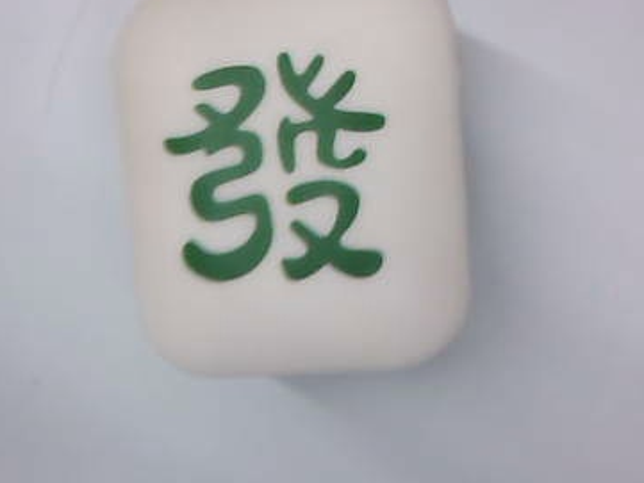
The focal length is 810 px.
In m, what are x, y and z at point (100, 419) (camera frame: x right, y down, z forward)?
(-0.075, 0.060, 0.267)

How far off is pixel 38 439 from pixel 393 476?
12.2 cm

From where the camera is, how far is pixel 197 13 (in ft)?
0.653

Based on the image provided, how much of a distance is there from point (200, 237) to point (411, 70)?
6.3cm

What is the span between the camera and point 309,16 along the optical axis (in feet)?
0.632

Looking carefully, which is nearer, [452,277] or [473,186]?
[452,277]

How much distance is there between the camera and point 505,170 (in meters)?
0.248

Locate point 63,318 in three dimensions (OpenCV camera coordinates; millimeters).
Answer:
(-88, 26, 268)

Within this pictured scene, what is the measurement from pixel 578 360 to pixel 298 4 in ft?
0.436

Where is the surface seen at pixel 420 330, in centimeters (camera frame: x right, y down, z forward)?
(2.4, 2.2, 19.7)

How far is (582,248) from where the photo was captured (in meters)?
0.246

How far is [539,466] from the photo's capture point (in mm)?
248

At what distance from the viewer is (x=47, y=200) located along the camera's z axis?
268 millimetres

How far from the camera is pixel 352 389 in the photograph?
10.06 inches

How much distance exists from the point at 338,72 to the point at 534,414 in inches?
4.86

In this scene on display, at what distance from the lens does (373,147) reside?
19.1 cm

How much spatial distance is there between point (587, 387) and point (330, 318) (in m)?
0.096

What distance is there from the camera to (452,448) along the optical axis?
25.2 cm

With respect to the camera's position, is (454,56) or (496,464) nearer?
(454,56)

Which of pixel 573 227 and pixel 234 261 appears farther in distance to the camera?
pixel 573 227

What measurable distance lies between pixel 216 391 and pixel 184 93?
0.106 metres
